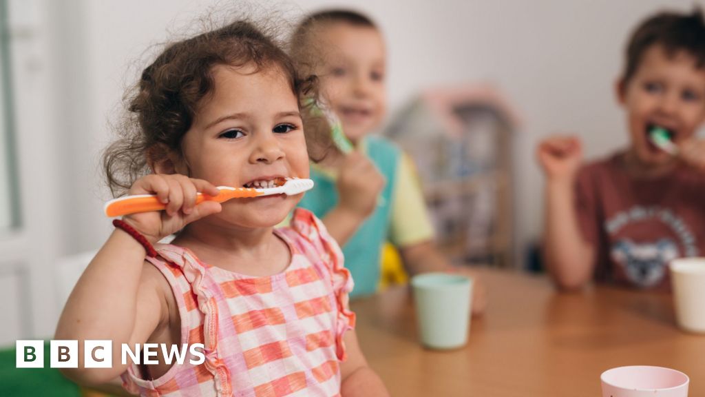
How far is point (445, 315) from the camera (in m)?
0.96
